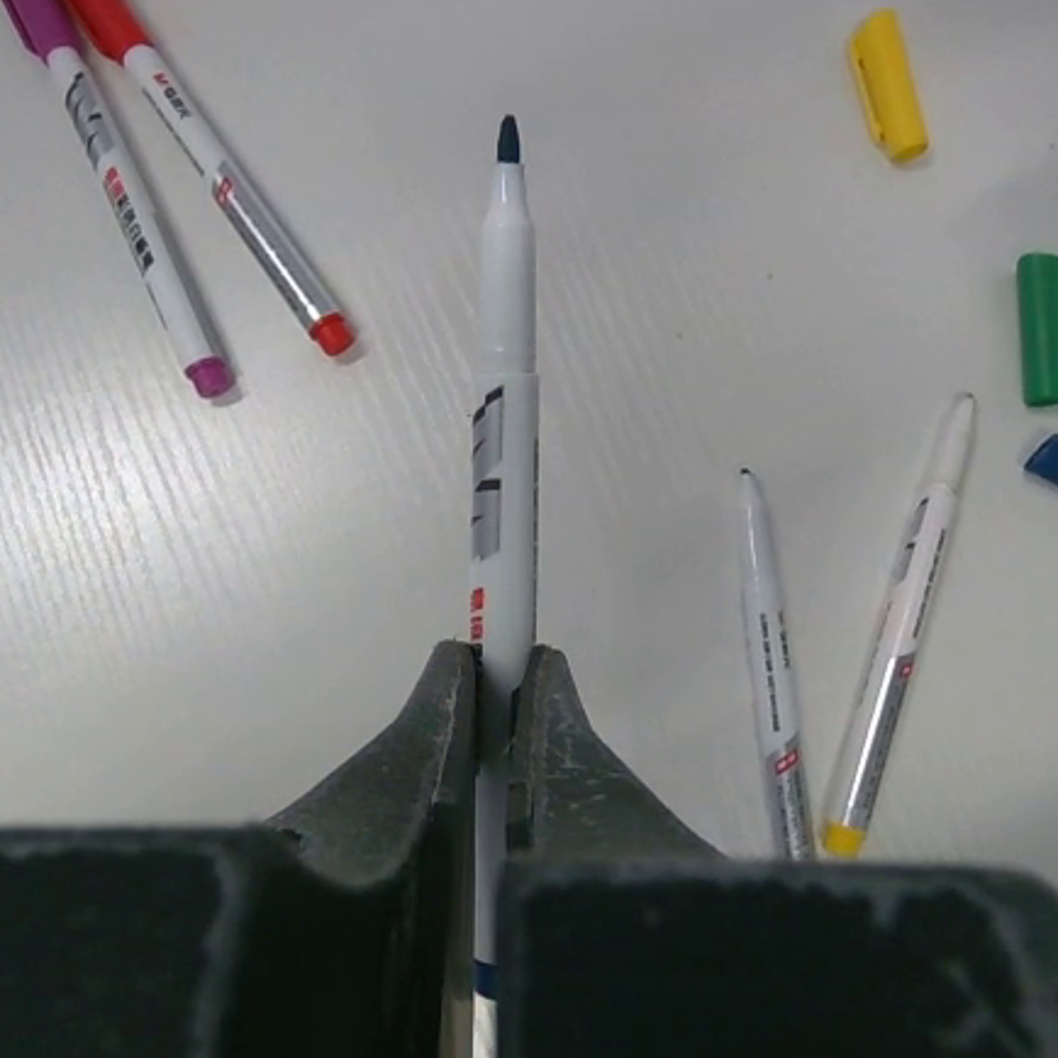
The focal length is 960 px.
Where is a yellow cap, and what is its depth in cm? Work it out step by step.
Position in the image: (876, 49)
Edge pixels: (869, 18), (905, 162)
Size in pixels = √((905 − 869)² + (162 − 18)²) = 148 px
True size ≈ 4.2 cm
Depth = focal length × true size ÷ size in pixels = 960 × 4.2 ÷ 148 = 27.2 cm
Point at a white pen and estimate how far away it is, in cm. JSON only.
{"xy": [876, 717], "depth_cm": 24.8}
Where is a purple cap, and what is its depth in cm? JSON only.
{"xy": [35, 10], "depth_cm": 25.6}
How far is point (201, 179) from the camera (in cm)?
26.1
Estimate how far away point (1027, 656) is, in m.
0.260
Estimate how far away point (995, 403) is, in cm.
26.7
